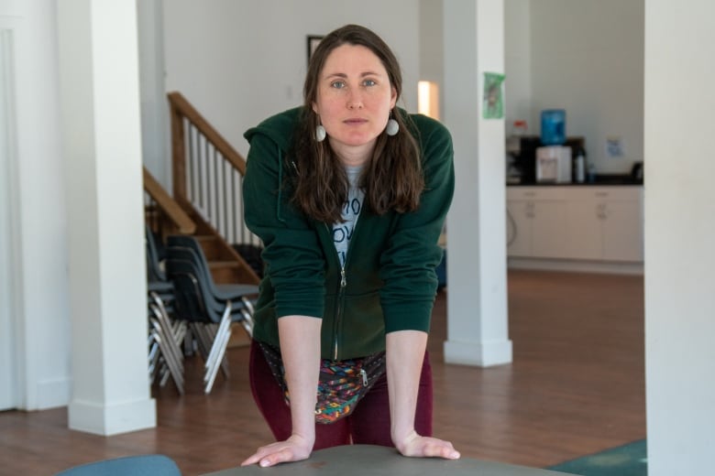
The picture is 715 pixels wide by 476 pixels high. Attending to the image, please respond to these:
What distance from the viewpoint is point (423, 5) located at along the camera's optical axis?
13.6 m

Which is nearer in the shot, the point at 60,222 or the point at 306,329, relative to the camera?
the point at 306,329

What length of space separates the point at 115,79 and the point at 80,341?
1.28 metres

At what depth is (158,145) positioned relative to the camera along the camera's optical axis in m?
9.77

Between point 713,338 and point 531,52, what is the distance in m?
11.8

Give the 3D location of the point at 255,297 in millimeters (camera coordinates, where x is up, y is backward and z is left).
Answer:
(-415, -7645, 707)

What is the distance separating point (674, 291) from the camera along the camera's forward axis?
2877 mm

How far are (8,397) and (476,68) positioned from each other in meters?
3.37

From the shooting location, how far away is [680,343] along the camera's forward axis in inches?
113

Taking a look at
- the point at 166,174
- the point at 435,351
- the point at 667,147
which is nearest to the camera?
the point at 667,147

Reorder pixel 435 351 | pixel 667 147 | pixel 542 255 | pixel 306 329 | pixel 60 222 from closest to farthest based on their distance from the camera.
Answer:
1. pixel 306 329
2. pixel 667 147
3. pixel 60 222
4. pixel 435 351
5. pixel 542 255

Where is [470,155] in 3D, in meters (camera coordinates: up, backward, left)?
(0.52, -6.92, -0.71)

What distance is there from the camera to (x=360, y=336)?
217cm

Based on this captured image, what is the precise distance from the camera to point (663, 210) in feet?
9.50

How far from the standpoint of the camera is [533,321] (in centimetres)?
892

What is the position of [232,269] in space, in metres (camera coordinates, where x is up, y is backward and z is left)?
(-0.24, -8.55, 0.97)

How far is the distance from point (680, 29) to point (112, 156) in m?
3.13

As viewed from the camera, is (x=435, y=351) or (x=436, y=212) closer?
(x=436, y=212)

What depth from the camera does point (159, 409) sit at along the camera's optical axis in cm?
583

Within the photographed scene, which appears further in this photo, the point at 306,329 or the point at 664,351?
the point at 664,351

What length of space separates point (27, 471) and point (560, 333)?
4.70 meters

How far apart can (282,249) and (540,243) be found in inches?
459

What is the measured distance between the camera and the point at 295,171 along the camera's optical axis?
2.03 m
